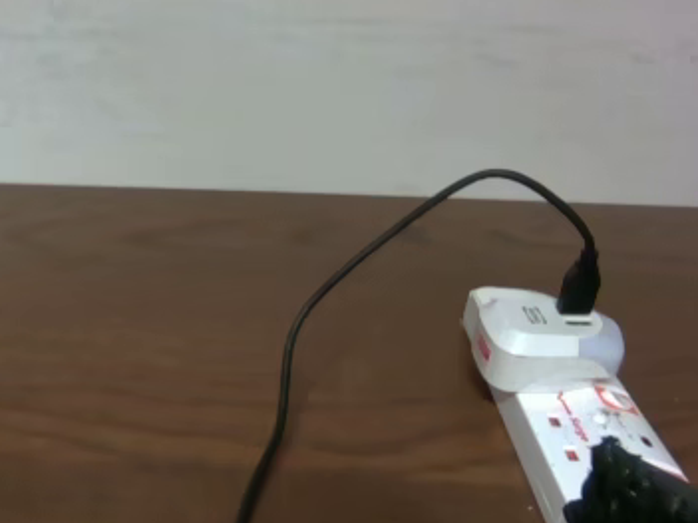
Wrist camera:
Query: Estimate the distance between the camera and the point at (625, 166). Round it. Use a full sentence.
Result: Seen from the camera, the point at (625, 166) lies at a depth of 0.64 m.
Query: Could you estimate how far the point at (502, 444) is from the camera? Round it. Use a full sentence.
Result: Along the camera's viewing axis, the point at (502, 444) is 0.36 m out.
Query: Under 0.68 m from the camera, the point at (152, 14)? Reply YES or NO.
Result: YES
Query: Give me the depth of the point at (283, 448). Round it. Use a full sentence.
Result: Measured from the camera, the point at (283, 448) is 0.33 m away.
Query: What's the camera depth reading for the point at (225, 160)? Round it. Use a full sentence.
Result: From the lens, the point at (225, 160) is about 0.60 m away.
